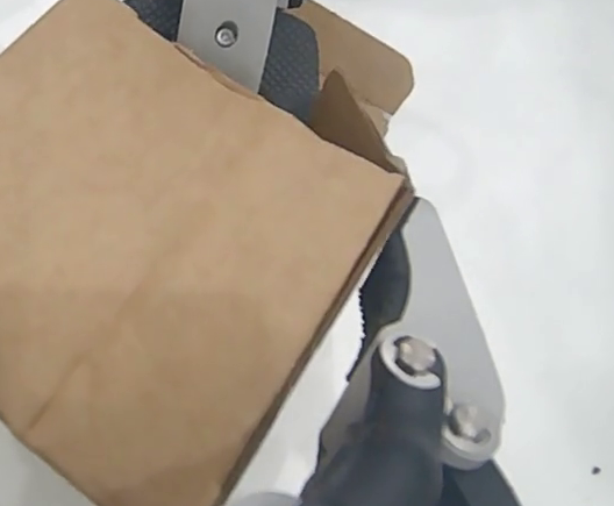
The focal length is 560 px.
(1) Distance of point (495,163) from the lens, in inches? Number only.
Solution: 9.1
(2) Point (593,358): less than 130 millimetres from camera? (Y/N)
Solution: N
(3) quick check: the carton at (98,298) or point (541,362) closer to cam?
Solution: carton at (98,298)
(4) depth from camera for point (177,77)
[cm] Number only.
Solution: 10.9
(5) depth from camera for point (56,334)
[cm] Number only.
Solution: 8.5
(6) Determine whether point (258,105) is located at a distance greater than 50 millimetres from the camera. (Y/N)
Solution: Y
